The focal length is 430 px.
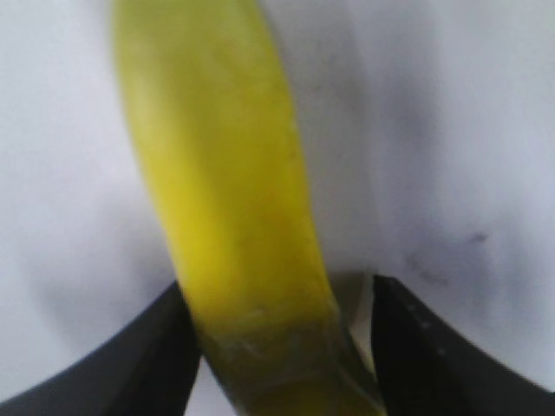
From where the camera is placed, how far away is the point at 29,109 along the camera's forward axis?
94mm

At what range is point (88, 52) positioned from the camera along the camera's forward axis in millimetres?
91

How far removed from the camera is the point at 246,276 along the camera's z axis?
9.6 cm

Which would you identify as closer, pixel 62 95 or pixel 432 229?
pixel 62 95

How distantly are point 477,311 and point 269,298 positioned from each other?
0.269 ft

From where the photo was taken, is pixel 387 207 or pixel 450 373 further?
pixel 387 207

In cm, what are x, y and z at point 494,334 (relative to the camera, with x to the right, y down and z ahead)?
(7.4, 4.8, 14.7)

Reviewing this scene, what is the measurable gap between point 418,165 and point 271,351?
0.062 m

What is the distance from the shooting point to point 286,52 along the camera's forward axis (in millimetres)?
97

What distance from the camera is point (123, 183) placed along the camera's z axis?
106mm

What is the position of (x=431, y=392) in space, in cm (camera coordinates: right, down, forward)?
(3.2, 4.2, 9.1)

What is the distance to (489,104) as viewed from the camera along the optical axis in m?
0.111

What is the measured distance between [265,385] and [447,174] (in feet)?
0.239

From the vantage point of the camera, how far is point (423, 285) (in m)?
0.134

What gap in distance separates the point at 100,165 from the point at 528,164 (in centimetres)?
11.4

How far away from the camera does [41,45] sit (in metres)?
0.089

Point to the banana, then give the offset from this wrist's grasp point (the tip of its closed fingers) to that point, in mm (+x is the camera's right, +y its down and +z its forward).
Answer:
(220, 172), offset (-14, -36, -29)

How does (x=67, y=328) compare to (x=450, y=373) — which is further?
(x=67, y=328)
